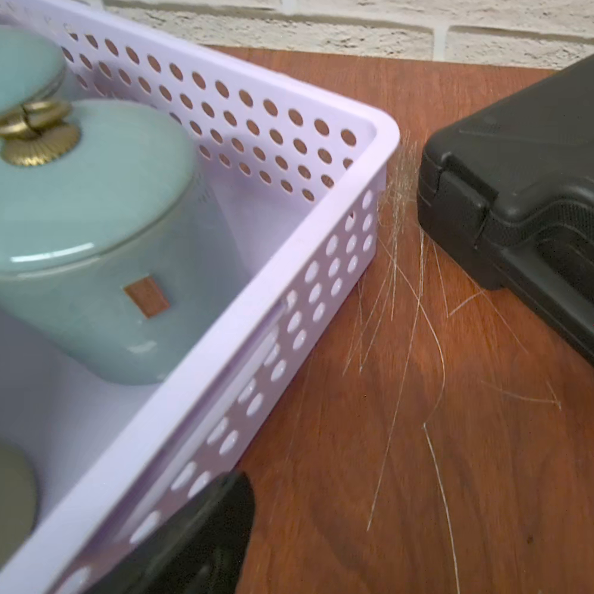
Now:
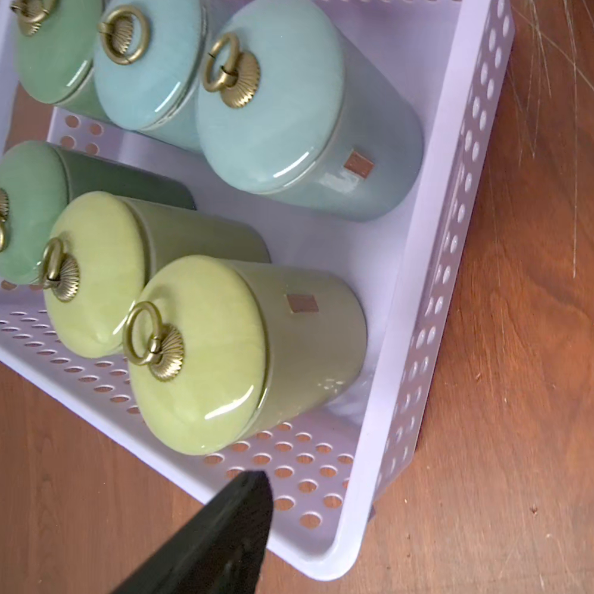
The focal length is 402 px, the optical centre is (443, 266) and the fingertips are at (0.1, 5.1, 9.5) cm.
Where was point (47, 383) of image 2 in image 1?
out of view
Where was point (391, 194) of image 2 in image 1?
[171, 355]
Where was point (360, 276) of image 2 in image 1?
[61, 458]
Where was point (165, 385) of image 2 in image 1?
out of view
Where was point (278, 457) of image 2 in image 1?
out of view
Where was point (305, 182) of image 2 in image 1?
[55, 286]
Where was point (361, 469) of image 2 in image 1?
out of view
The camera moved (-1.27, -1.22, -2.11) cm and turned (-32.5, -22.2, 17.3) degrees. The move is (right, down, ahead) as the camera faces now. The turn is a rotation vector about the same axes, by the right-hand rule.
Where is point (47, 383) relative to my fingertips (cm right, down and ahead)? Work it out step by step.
In image 1: out of view, so can't triangulate
Estimated depth: about 21.1 cm
Right of the camera: about -20.8 cm
Down from the camera: about 5.8 cm
Offset = (right, down, depth) - fingertips = (-20.8, 5.8, 21.1) - (0.1, 5.1, 9.5) = (-20.9, 0.7, 11.6) cm
Between the fingers? no
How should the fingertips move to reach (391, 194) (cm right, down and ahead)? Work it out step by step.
In image 1: (171, 355)
Lens distortion: small
With the camera's turn undone = (171, 355) rotated by (32.5, 22.2, -17.3) degrees = (359, 170)
Disparity in x = 359 - 391 = -32 px
Pixels from centre = 359 - 443 = -84 px
Depth = (focal length * move right - pixels from centre * move ahead) / disparity = (402 * (-1.27) - (-84) * (-2.11)) / (-32) = (-510.54 - 177.24) / (-32) = -687.78 / (-32) = 21.5 cm
Right of the camera: about -2.8 cm
Down from the camera: about -3.6 cm
Offset = (right, down, depth) - fingertips = (-2.8, -3.6, 21.5) - (0.1, 5.1, 9.5) = (-2.9, -8.7, 12.0) cm
Between the fingers? no
